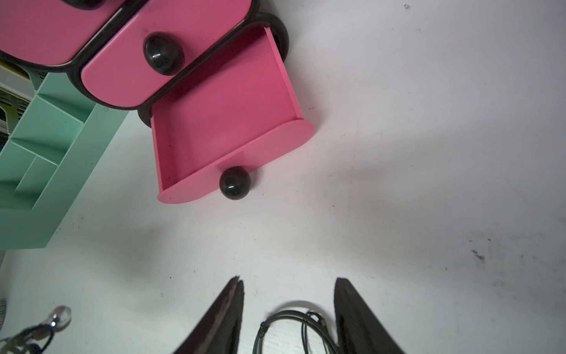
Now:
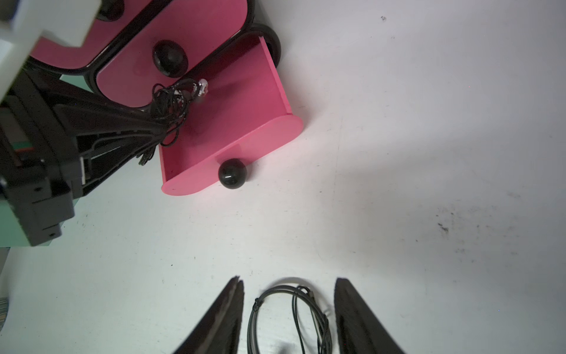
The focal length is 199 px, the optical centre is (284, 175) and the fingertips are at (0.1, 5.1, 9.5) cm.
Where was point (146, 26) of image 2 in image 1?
[135, 16]
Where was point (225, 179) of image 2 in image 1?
[227, 190]
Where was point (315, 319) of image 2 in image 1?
[327, 349]
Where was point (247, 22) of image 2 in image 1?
[251, 11]
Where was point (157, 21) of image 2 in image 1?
[148, 10]
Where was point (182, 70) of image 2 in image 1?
[178, 67]
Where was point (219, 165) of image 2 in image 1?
[221, 174]
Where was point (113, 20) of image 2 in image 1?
[94, 8]
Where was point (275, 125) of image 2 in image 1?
[283, 131]
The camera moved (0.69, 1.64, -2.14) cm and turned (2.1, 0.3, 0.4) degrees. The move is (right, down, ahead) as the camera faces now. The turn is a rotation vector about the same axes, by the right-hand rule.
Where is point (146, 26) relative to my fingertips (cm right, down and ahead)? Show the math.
Match in image 1: (135, 16)
Lens distortion: small
Without the rotation = (135, 16) rotated by (-2.1, -0.3, -0.4) degrees = (136, 28)
Disparity in x = 136 - 146 = -10 px
Pixels from centre = 136 - 284 = -148 px
Depth = (focal length × move right - pixels from centre × move ahead) / disparity = (199 × 0.69 - (-148) × (-2.14)) / (-10) = (137.31 - 316.72) / (-10) = -179.41 / (-10) = 17.9 cm
Right of the camera ≈ -12.4 cm
Down from the camera ≈ -12.5 cm
From the fingertips = (right, down, depth) - fingertips = (-12.4, -12.5, 17.9) - (0.1, 5.1, 9.5) = (-12.5, -17.6, 8.4) cm
Between the fingers? no
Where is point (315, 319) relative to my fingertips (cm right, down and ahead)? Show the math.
Match in image 1: (327, 349)
Lens distortion: small
Without the rotation = (327, 349) rotated by (-2.1, -0.3, -0.4) degrees = (329, 362)
Disparity in y = 362 - 319 = 43 px
Pixels from centre = 362 - 175 = 187 px
Depth = (focal length × move down - pixels from centre × move ahead) / disparity = (199 × 1.64 - 187 × (-2.14)) / 43 = (326.36 - (-400.18)) / 43 = 726.54 / 43 = 16.9 cm
Right of the camera ≈ 2.6 cm
Down from the camera ≈ 11.4 cm
From the fingertips = (right, down, depth) - fingertips = (2.6, 11.4, 16.9) - (0.1, 5.1, 9.5) = (2.5, 6.3, 7.4) cm
Between the fingers? no
